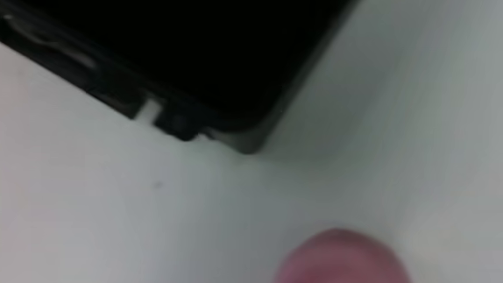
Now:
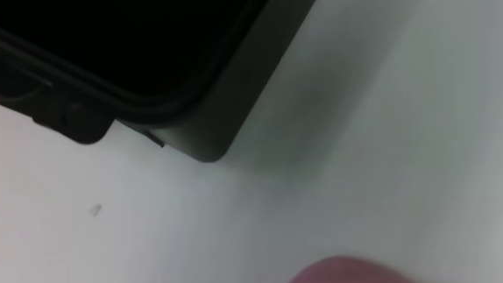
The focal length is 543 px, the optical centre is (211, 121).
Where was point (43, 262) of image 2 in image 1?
[119, 221]
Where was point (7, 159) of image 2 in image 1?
[93, 144]
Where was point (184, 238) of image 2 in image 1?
[225, 209]
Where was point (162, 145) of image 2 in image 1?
[212, 139]
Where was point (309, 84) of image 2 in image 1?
[323, 100]
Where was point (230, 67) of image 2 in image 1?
[278, 96]
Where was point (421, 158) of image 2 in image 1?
[402, 159]
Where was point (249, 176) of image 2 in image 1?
[275, 166]
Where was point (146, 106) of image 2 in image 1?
[227, 121]
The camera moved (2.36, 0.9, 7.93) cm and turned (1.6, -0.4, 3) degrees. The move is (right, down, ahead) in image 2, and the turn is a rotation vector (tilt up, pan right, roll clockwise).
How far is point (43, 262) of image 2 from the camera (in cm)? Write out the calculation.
Same point in image 1: (119, 221)
Lens distortion: small
Without the rotation = (119, 221) rotated by (-1.6, 0.4, -3) degrees = (128, 241)
Disparity in x = 128 - 43 = 85 px
Pixels from centre = 128 - 211 = -83 px
Depth = (focal length * move right - pixels from centre * move ahead) / disparity = (543 * 2.36 - (-83) * 7.93) / 85 = (1281.48 - (-658.19)) / 85 = 1939.67 / 85 = 22.8 cm
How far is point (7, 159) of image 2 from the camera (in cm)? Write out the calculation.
Same point in image 1: (93, 144)
Lens distortion: small
Without the rotation = (93, 144) rotated by (-1.6, 0.4, -3) degrees = (99, 165)
Disparity in x = 99 - 7 = 92 px
Pixels from centre = 99 - 211 = -112 px
Depth = (focal length * move right - pixels from centre * move ahead) / disparity = (543 * 2.36 - (-112) * 7.93) / 92 = (1281.48 - (-888.16)) / 92 = 2169.64 / 92 = 23.6 cm
